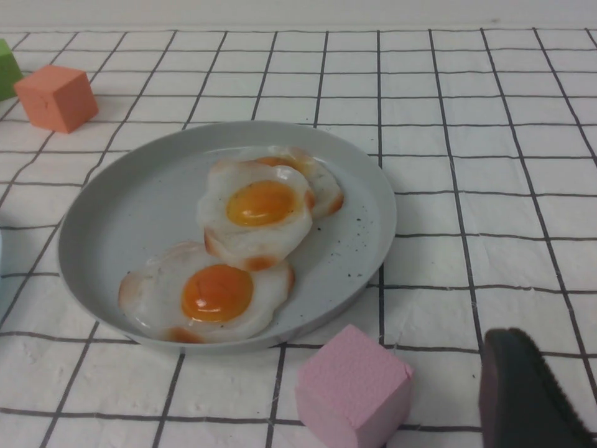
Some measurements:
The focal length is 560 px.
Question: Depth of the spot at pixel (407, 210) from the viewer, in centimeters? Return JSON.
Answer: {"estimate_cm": 34.2}

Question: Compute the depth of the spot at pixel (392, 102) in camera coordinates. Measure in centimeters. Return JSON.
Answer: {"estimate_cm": 43.7}

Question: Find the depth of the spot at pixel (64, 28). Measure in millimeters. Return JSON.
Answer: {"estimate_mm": 575}

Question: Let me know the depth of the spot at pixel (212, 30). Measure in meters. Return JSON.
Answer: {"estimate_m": 0.555}

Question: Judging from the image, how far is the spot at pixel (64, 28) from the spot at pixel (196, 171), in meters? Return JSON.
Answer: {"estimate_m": 0.294}

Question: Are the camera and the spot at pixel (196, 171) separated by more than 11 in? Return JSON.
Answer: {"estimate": true}

